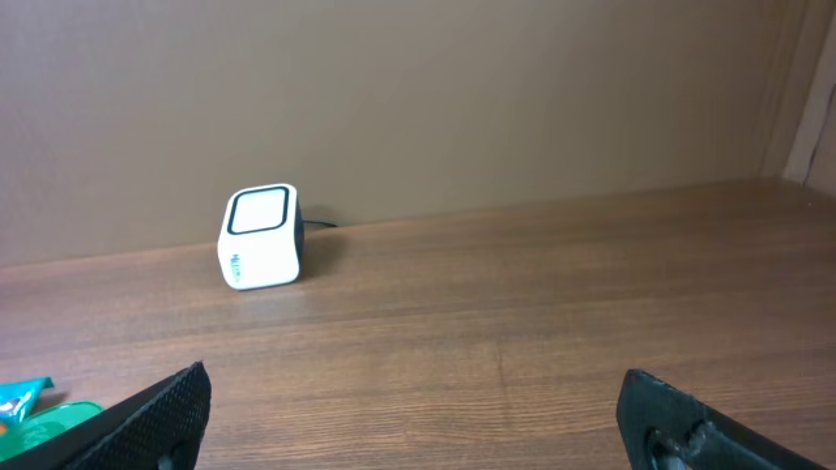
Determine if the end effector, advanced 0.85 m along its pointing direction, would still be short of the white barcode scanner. no
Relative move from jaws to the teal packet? left: 0.334 m; down: 0.201 m; forward: 0.196 m
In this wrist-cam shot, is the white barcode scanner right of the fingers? no
